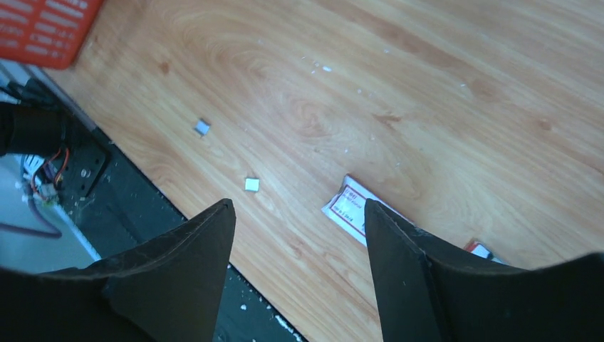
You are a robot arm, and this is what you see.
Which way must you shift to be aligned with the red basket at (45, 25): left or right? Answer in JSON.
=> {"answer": "left"}
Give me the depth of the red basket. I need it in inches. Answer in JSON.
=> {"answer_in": 14.0}
